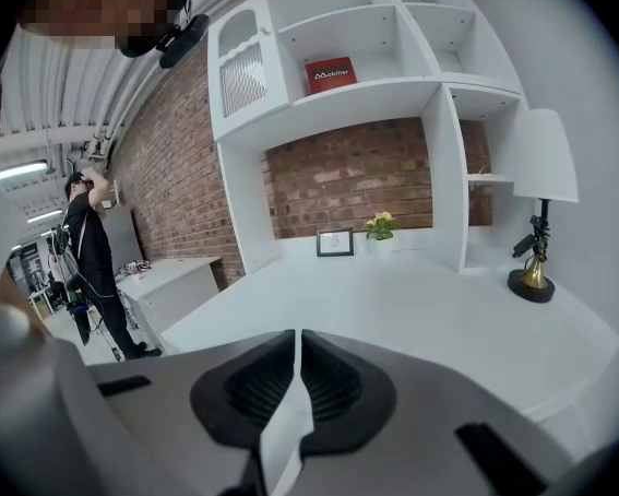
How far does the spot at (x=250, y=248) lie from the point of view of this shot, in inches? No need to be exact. It's 25 inches away.
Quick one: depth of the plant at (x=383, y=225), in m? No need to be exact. Roughly 0.55 metres from the viewpoint.
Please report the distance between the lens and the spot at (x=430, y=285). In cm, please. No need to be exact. That's 36 centimetres.
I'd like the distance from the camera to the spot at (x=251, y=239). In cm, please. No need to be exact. Its depth is about 64 centimetres.
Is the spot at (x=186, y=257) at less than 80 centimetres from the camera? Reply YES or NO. NO.
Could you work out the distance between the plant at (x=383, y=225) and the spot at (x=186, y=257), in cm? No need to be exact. Straight line: 155 centimetres.
